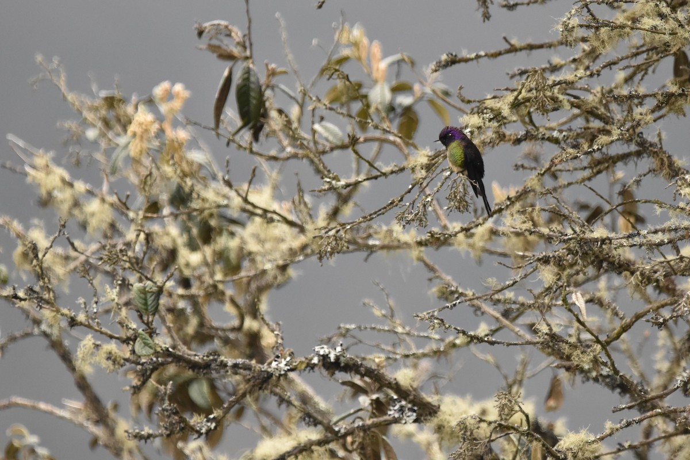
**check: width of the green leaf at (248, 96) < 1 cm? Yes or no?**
No.

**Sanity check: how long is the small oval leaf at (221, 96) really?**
~8.0 cm.

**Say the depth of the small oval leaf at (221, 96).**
~119.8 cm.

